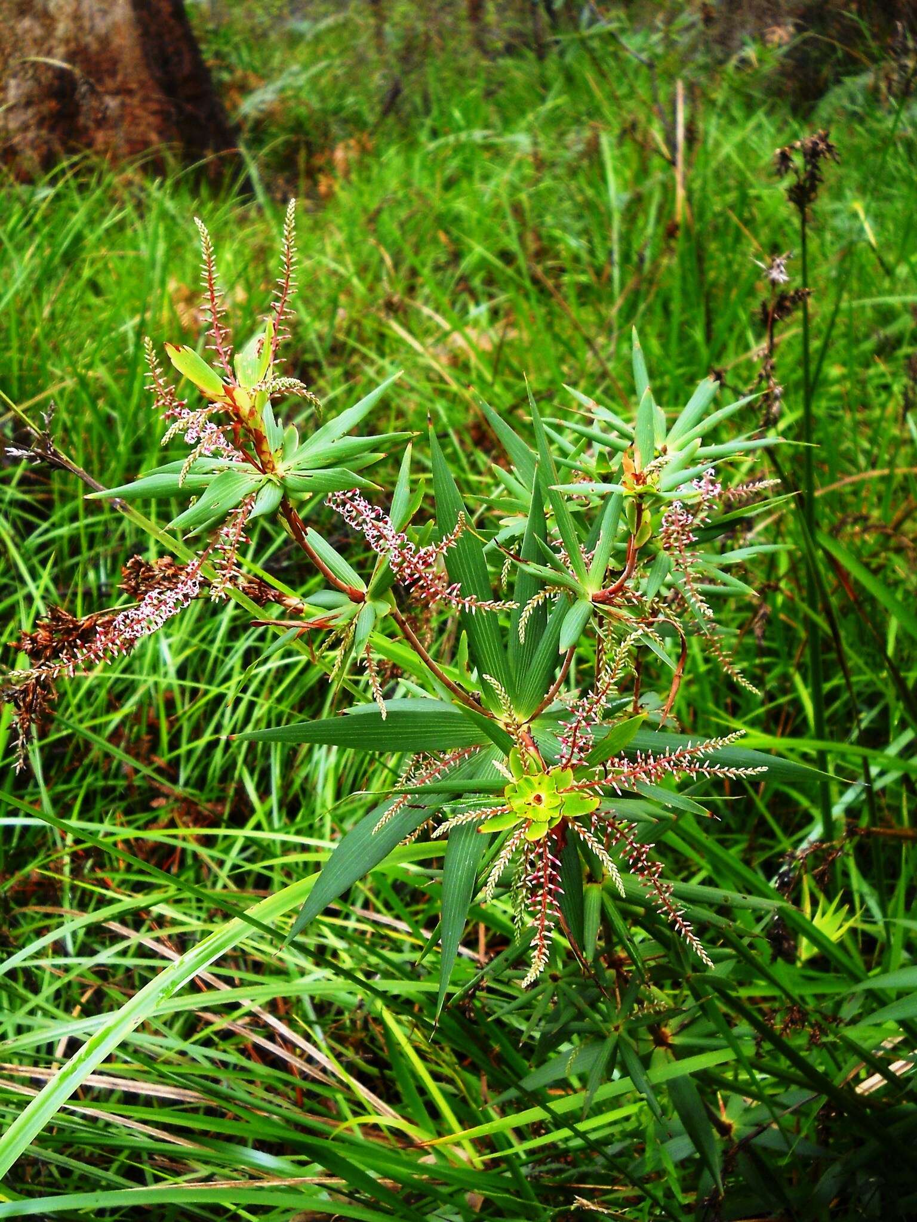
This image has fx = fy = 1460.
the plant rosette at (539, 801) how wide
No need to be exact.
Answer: 4 centimetres.
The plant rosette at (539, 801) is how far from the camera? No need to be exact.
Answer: 47 centimetres.
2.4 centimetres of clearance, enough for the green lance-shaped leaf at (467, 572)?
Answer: Yes.
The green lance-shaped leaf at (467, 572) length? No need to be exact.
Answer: 10 centimetres.
